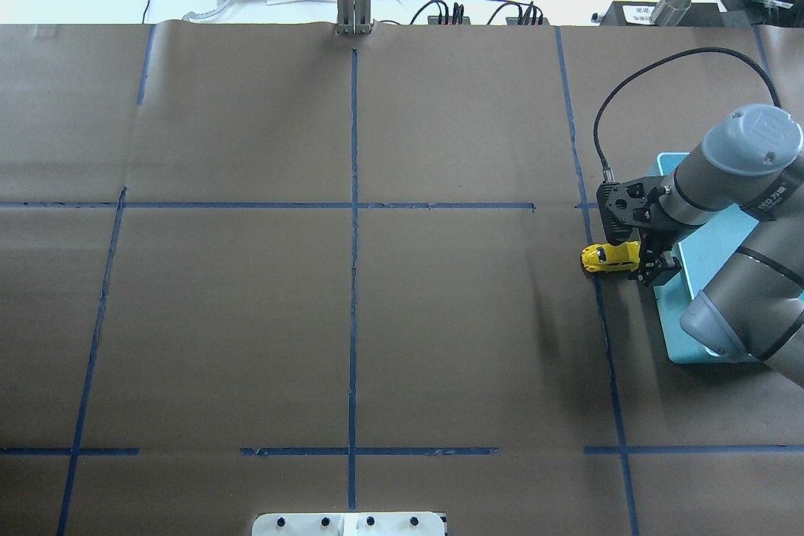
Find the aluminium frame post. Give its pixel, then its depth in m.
(353, 17), 0.992 m
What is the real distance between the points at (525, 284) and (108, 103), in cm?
82.3
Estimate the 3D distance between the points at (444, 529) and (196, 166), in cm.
70.9
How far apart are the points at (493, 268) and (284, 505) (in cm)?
48.2
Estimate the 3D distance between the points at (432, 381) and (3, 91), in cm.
94.6
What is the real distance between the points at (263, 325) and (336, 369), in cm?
13.6
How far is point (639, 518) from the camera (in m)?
0.730
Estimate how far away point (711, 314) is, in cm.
56.5
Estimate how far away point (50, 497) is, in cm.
73.2
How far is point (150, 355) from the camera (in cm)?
80.0
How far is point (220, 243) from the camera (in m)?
0.869
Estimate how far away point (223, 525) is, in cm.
71.9
